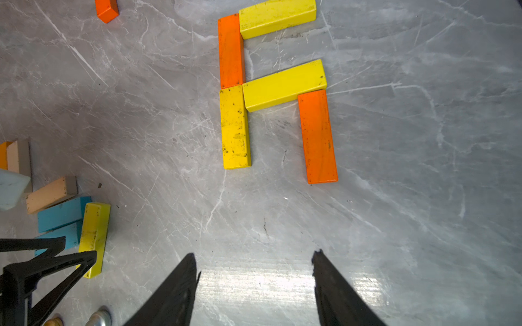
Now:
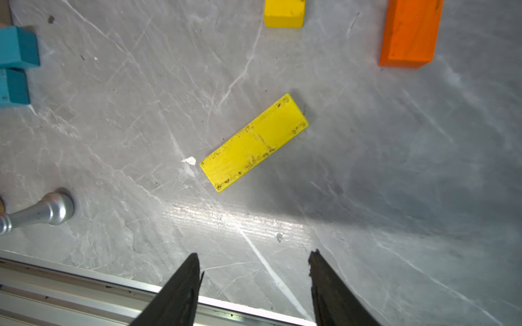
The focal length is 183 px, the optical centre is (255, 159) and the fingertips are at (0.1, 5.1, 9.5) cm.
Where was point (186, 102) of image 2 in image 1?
[184, 227]
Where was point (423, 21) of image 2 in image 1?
[324, 156]
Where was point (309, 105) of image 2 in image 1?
[267, 218]
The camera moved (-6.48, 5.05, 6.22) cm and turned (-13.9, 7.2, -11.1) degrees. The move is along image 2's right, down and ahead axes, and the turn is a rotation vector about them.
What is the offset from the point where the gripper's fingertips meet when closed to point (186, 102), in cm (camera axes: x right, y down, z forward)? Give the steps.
Match in image 1: (184, 227)
Lens distortion: small, but non-square pixels can throw off triangulation
Depth by eye ≈ 16.5 cm
Right of the camera ≈ -6.2 cm
Down from the camera ≈ -4.8 cm
Offset = (right, down, depth) − fingertips = (-6.2, -4.8, 16.5) − (0.1, 5.1, 9.5) = (-6.3, -9.9, 7.0) cm
Between the fingers? no
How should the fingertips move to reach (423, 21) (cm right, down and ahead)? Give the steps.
Match in image 1: (324, 156)
Lens distortion: small
With the camera's turn undone = (324, 156) rotated by (13.9, -7.2, 11.1) degrees = (304, 123)
Disparity in x = 304 − 423 = -119 px
Pixels from centre = 304 − 255 = 49 px
Depth = (focal length × move right − pixels from centre × move ahead) / disparity = (183 × (-6.48) − 49 × 6.22) / (-119) = (-1185.84 − 304.78) / (-119) = -1490.62 / (-119) = 12.5 cm
Right of the camera ≈ 11.5 cm
Down from the camera ≈ -8.7 cm
Offset = (right, down, depth) − fingertips = (11.5, -8.7, 12.5) − (0.1, 5.1, 9.5) = (11.4, -13.8, 3.0) cm
Between the fingers? no
